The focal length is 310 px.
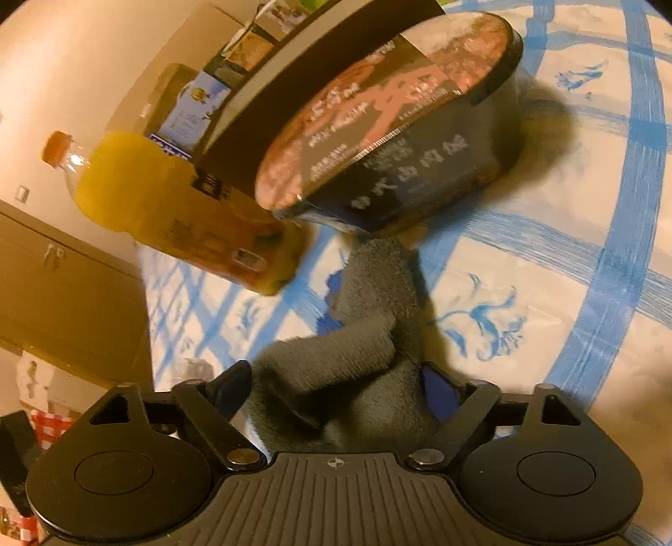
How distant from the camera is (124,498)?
4.0 cm

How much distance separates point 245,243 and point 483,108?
21.8 centimetres

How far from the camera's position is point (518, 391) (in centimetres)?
13.1

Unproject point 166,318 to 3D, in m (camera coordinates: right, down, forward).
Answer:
(-0.331, 0.055, 0.552)

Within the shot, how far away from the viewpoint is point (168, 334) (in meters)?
0.510

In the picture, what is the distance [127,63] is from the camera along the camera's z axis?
42.18 inches

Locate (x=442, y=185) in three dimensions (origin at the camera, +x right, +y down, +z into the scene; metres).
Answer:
(0.066, -0.065, 0.179)

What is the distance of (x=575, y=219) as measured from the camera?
134 millimetres

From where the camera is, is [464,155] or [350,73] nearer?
[464,155]

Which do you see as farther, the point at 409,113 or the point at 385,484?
the point at 409,113

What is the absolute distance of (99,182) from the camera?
0.617 ft

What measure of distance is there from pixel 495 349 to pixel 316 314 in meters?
0.147

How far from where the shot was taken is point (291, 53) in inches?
15.19

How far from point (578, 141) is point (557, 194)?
0.156 ft

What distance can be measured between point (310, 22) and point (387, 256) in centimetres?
42.4

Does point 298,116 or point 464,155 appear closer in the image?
point 464,155

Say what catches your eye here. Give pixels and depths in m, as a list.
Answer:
- grey cloth [336,369]: 0.136 m

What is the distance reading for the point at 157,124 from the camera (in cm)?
116.2
